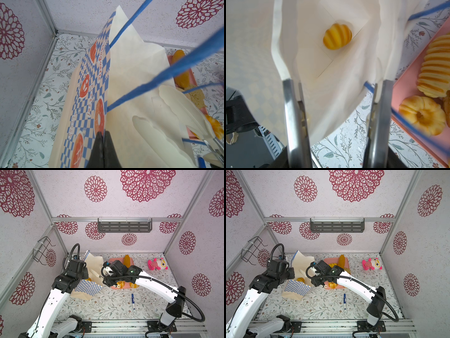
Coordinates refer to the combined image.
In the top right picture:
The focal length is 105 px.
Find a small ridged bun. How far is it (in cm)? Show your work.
Position in the image: (337, 36)
Edge pixels: (329, 28), (345, 45)
Size in the image = √((345 − 329)² + (45 − 28)²) = 23 px
Real size ≈ 5.4 cm
Depth = focal length × real size / size in the image = 105 × 5.4 / 23 = 24.7 cm
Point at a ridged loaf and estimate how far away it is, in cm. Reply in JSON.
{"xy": [442, 65], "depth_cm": 23.5}
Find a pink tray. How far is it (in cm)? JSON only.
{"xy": [408, 84], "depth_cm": 29.3}
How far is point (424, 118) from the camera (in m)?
0.242
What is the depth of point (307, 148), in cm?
6.1
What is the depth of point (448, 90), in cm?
24.2
